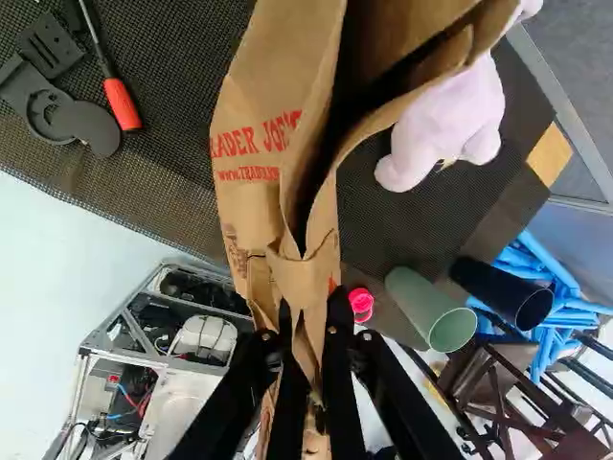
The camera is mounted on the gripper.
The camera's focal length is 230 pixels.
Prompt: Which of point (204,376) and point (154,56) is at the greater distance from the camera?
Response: point (204,376)

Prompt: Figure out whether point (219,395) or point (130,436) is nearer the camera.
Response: point (219,395)

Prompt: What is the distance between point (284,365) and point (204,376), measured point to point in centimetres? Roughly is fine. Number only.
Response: 61

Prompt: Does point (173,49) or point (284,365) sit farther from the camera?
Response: point (173,49)

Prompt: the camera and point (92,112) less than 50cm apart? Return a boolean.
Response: true

